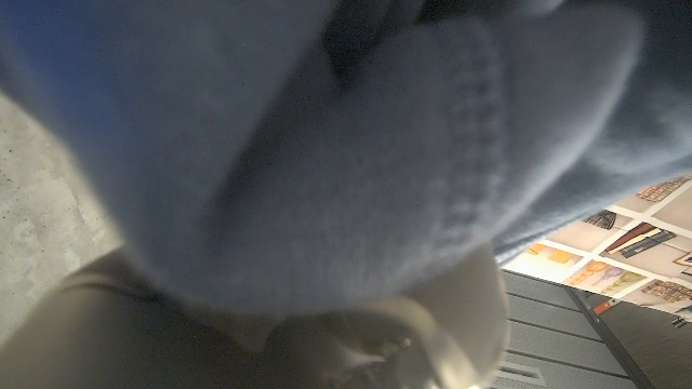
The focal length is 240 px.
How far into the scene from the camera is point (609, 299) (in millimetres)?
1653

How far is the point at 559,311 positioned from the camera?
168.0 centimetres

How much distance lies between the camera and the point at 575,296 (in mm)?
1820

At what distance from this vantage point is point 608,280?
70.8 centimetres

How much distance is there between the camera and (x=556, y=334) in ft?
5.037

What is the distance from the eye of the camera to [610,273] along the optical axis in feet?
2.271

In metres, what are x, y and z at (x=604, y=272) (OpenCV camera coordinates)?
(0.760, 0.193, 0.691)

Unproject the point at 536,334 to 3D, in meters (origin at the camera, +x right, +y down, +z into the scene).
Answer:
(1.215, 0.771, 1.489)

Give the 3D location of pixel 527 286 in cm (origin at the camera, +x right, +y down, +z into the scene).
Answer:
(135.6, 58.4, 174.8)

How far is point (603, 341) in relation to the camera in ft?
5.278

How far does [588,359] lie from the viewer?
1.478 metres

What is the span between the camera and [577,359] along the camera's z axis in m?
1.453
